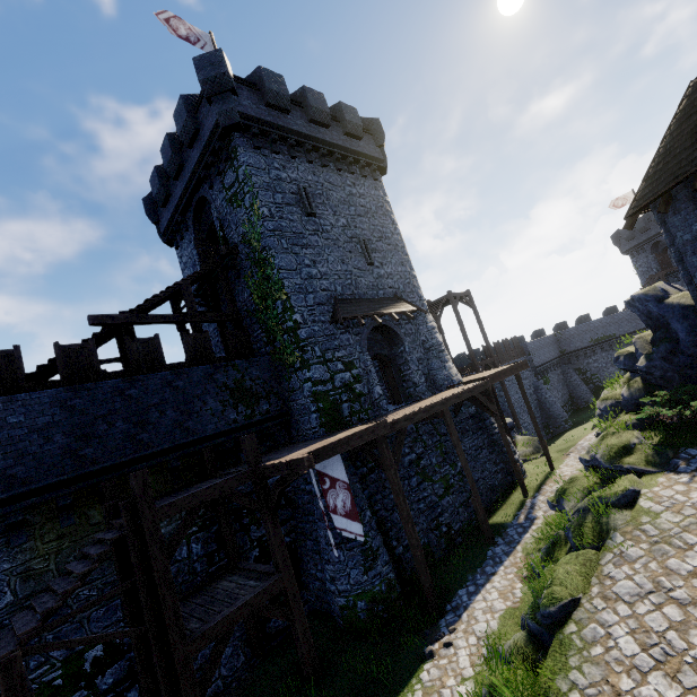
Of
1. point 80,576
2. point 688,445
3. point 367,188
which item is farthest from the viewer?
point 367,188

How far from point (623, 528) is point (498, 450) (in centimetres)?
1104

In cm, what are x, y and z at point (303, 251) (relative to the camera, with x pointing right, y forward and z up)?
(-204, 1639, 440)

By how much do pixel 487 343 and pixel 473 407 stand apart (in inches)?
447

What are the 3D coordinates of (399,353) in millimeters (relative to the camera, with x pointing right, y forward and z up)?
(2705, 19158, -241)

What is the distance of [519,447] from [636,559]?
18261mm

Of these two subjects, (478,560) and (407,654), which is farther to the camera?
(478,560)

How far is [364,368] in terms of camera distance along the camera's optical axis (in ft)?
54.3

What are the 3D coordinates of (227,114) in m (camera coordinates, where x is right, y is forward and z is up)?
(-5.20, 15.65, 10.07)

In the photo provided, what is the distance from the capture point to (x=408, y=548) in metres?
13.6

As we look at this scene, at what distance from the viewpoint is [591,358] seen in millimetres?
41341

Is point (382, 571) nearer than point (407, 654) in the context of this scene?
No

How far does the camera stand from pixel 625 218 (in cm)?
1370

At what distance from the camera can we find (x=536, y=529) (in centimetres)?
1397

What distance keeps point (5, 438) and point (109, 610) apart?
18.1ft

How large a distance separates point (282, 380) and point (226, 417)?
2.99 m

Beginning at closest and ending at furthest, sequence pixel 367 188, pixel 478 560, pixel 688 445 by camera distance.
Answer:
pixel 688 445 → pixel 478 560 → pixel 367 188

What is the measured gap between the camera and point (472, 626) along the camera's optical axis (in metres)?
9.89

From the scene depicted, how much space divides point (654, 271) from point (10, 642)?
6089 cm

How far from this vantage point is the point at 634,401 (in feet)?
45.1

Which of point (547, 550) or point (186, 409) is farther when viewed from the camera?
point (186, 409)

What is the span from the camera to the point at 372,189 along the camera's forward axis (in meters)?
21.4

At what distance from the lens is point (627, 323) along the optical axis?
41.0 metres
